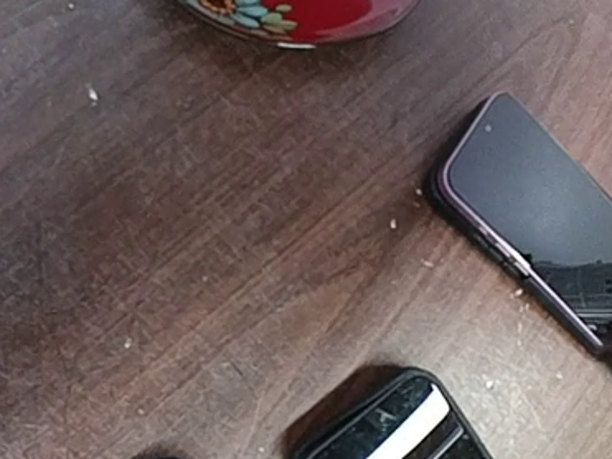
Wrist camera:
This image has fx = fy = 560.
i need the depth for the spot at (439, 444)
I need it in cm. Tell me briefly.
About 22.3 centimetres from the camera.
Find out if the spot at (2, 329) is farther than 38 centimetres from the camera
No
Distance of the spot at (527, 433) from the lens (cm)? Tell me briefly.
Roughly 25.0 centimetres.
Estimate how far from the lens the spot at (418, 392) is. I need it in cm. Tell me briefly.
22.6 centimetres.
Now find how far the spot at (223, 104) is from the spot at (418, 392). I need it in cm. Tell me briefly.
About 15.5 centimetres, straight-line.
